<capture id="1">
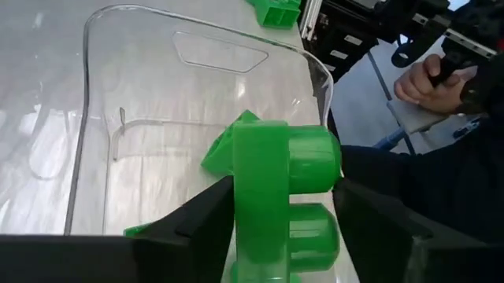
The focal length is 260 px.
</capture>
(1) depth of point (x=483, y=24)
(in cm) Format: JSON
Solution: {"result_cm": 27.3}
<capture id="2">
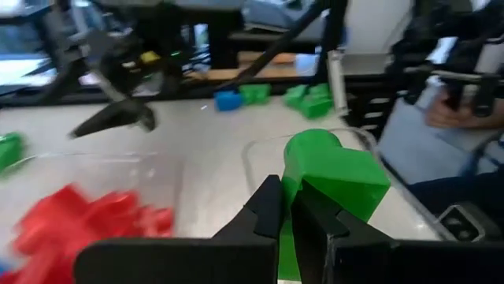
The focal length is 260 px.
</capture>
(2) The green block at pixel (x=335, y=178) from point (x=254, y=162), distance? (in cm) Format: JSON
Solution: {"result_cm": 34.8}
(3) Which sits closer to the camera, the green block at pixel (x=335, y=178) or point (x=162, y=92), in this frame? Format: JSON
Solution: {"result": "green block at pixel (x=335, y=178)"}
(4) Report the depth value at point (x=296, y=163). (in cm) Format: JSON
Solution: {"result_cm": 9.5}
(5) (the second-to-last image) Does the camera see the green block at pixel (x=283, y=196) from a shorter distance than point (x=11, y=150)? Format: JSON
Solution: {"result": true}
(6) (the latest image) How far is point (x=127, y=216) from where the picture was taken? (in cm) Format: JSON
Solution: {"result_cm": 26.3}
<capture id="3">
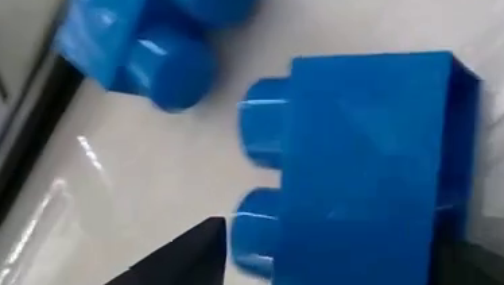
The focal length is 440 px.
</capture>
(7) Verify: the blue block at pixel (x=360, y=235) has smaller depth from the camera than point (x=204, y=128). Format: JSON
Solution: {"result": true}
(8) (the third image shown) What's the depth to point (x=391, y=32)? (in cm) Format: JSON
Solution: {"result_cm": 12.9}
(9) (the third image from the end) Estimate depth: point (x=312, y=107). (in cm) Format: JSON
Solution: {"result_cm": 35.8}
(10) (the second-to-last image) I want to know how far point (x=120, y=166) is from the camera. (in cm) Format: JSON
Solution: {"result_cm": 40.9}
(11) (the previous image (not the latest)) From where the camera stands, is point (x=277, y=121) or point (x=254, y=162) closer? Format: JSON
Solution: {"result": "point (x=254, y=162)"}
